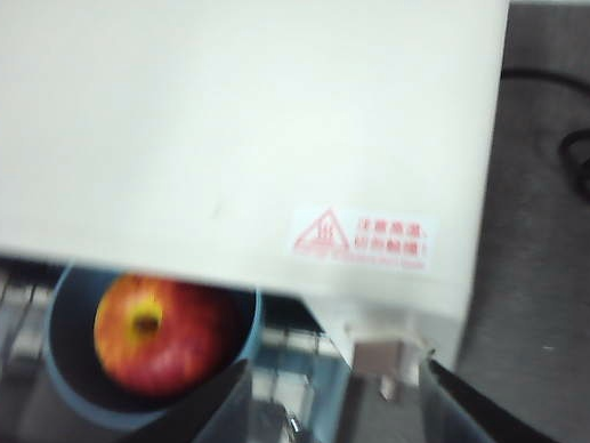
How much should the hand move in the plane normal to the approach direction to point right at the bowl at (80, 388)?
13.0 centimeters left and 7.6 centimeters down
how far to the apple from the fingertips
15.2 centimeters
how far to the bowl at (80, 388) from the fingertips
18.4 centimeters
